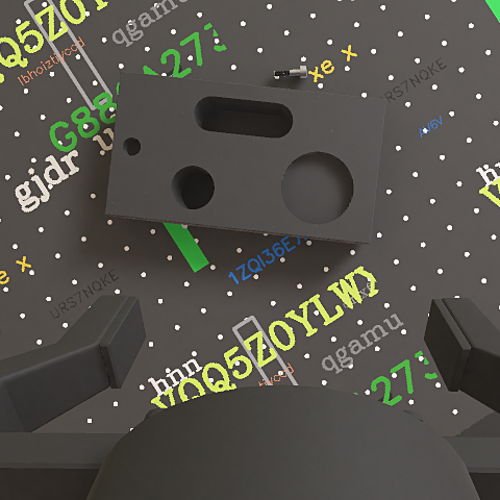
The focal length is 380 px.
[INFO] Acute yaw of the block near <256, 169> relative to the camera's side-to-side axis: 6 deg
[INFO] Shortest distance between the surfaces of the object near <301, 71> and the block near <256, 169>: 1.6 cm
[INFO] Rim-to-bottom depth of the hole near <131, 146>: 0.7 cm
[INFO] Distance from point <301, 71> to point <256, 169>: 7.6 cm
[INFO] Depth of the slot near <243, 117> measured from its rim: 2.2 cm
